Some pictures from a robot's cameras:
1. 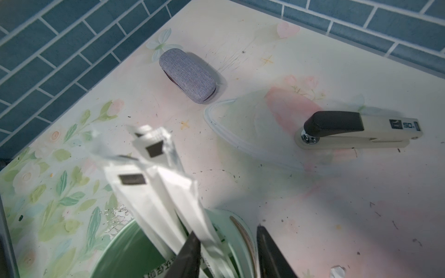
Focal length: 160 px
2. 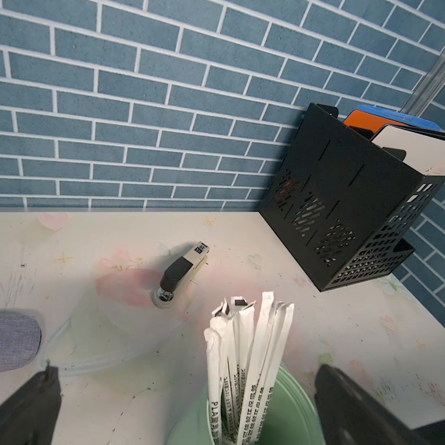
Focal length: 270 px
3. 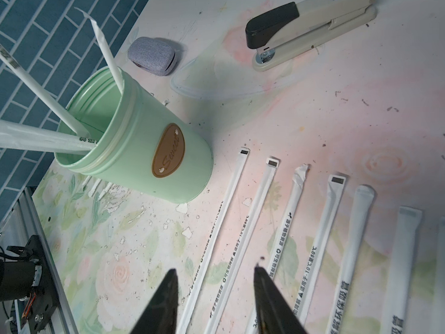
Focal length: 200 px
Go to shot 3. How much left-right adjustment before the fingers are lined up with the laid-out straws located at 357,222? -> Right 138 mm
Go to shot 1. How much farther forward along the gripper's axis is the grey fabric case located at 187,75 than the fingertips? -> 277 mm
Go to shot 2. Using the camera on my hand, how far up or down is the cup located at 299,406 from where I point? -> Down 151 mm
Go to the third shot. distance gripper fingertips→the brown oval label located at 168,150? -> 145 mm
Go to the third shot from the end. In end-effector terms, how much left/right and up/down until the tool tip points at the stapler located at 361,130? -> Right 178 mm / up 12 mm
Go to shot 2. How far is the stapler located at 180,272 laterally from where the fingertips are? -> Left 9 mm
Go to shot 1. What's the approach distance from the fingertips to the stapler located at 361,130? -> 130 mm
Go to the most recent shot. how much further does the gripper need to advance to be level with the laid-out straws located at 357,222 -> 86 mm
